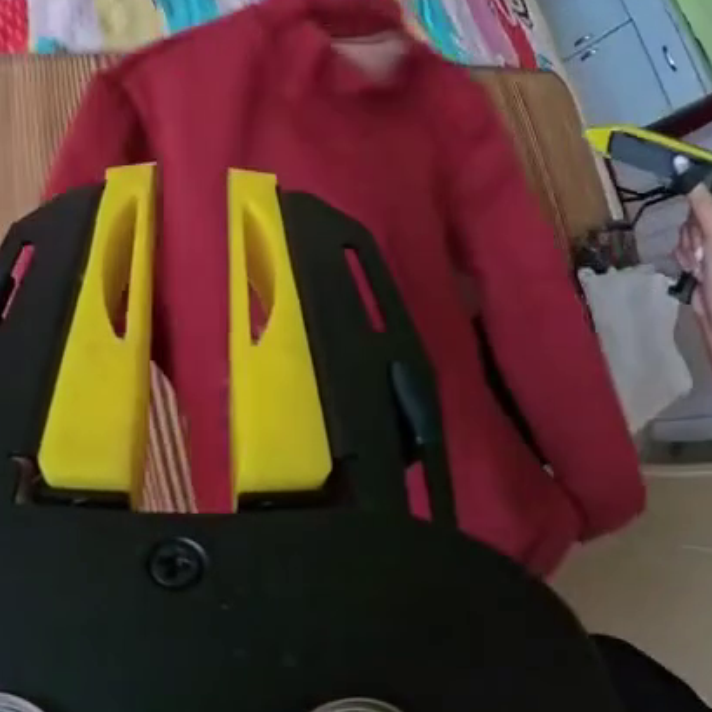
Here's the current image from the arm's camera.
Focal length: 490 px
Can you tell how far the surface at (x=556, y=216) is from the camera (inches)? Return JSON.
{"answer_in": 45.5}
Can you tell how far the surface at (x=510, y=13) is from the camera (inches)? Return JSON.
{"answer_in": 47.9}
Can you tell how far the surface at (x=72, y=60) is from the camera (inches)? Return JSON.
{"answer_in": 20.1}
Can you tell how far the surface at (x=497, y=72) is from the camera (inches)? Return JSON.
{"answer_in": 44.0}
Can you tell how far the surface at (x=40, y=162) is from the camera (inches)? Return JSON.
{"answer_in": 19.5}
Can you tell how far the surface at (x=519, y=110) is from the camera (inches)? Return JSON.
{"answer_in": 45.1}
